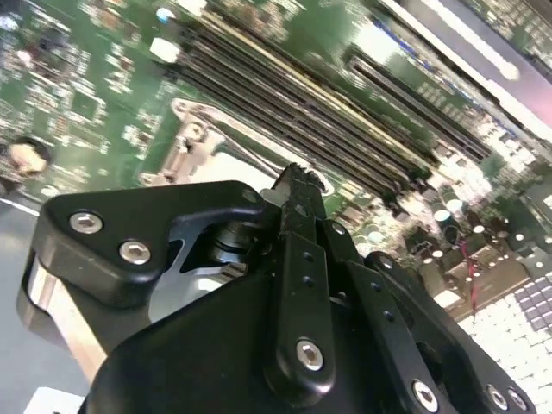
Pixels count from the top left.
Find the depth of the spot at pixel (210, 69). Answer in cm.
In camera coordinates, the spot at pixel (210, 69) has a depth of 16.4 cm.
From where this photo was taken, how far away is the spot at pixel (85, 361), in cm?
Along the camera's viewing axis, the spot at pixel (85, 361) is 6.5 cm out.
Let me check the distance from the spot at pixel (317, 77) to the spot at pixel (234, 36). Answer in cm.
The direct distance between the spot at pixel (317, 77) and the spot at pixel (234, 36) works out to 4.3 cm.
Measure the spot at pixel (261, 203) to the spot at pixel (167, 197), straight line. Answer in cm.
Between the spot at pixel (261, 203) and the spot at pixel (167, 197), the distance is 3.2 cm.
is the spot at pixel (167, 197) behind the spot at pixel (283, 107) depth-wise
No.
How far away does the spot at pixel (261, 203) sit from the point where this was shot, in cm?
Relative to the camera, the spot at pixel (261, 203) sits at a depth of 11.2 cm.
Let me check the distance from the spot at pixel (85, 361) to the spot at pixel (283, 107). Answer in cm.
The direct distance between the spot at pixel (85, 361) and the spot at pixel (283, 107) works out to 14.2 cm.
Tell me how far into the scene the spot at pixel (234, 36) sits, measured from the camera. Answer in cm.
The picture puts the spot at pixel (234, 36) at a depth of 15.5 cm.
